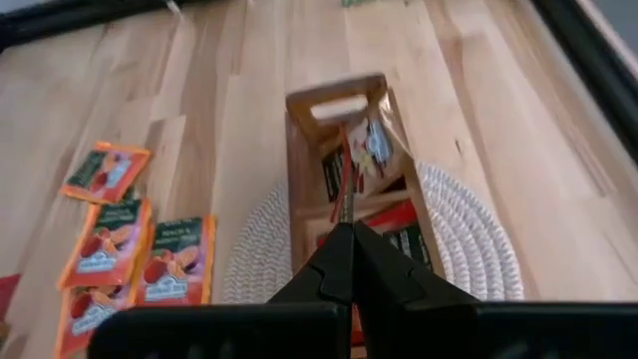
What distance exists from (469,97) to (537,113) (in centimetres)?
5.4

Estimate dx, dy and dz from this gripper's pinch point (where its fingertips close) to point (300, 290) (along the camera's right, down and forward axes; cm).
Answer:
(-1.5, 0.3, -4.8)

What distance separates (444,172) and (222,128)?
212 mm

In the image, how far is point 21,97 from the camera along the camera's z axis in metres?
0.429

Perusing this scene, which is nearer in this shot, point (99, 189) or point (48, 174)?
point (99, 189)

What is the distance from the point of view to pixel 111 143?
1.135ft

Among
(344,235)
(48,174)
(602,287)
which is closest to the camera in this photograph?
(344,235)

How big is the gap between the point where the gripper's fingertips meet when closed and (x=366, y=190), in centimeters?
10.0

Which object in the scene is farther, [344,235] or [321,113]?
[321,113]

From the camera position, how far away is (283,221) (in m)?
0.248

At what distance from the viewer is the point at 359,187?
0.213 meters

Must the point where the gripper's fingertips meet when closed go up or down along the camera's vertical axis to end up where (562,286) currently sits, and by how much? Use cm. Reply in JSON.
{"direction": "down", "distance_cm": 4.6}

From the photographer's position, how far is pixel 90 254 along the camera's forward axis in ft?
0.863

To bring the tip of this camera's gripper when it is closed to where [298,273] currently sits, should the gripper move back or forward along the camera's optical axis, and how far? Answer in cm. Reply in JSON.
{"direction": "back", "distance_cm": 4.0}

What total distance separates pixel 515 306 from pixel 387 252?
0.047 metres

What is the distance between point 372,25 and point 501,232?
0.835ft

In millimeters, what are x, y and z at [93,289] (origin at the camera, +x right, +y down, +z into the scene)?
(-187, 87, 256)

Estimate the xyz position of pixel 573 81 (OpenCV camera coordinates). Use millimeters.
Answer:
(203, -82, 261)

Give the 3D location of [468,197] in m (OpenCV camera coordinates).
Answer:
(0.100, 0.012, 0.227)

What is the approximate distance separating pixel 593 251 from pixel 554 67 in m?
0.162

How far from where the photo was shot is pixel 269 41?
1.229 feet

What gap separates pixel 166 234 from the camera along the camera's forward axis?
0.268 m

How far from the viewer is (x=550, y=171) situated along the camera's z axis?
230 millimetres

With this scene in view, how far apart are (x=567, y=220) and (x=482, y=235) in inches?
2.24

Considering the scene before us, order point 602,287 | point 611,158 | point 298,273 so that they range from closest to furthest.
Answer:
point 298,273
point 602,287
point 611,158

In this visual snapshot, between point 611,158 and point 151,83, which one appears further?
point 151,83

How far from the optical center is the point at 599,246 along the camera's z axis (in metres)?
0.200
